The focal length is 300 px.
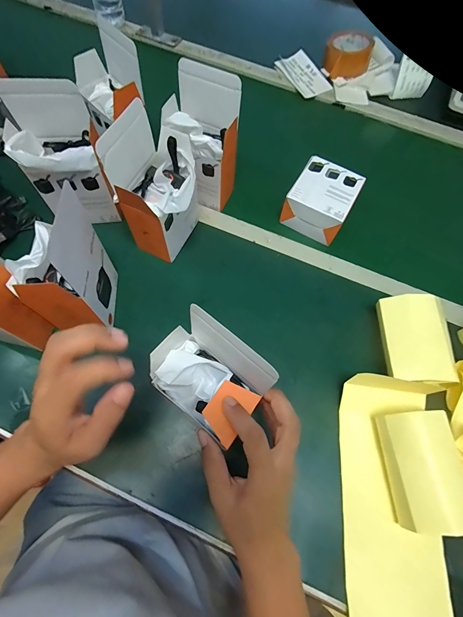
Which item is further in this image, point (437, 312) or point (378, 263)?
point (378, 263)

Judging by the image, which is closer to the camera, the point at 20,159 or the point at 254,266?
the point at 20,159

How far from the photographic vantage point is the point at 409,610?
0.337 meters

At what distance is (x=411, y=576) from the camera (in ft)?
1.149

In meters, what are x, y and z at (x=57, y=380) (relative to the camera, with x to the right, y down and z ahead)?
(-0.126, 0.053, 0.219)

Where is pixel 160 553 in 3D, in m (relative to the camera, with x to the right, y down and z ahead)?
(-0.088, 0.304, 0.373)

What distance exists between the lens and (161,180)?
0.407 meters

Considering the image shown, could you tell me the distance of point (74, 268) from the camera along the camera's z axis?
12.24 inches

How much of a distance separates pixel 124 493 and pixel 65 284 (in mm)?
250

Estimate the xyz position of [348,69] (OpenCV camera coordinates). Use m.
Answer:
(0.261, -0.534, 0.671)

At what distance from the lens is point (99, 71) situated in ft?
1.565

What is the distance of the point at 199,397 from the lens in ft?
0.968

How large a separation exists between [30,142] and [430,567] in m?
0.720

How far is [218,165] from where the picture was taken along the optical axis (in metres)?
0.446

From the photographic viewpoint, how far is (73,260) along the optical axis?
308 mm

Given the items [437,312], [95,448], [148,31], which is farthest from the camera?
[148,31]

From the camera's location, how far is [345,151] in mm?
792

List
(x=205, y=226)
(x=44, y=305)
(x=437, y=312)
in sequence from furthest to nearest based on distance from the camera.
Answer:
(x=205, y=226) > (x=437, y=312) > (x=44, y=305)

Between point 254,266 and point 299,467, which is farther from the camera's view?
point 254,266

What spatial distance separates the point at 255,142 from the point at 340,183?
1.185 ft

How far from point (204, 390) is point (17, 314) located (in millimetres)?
232

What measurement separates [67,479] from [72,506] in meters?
0.045

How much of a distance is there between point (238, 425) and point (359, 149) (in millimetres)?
805
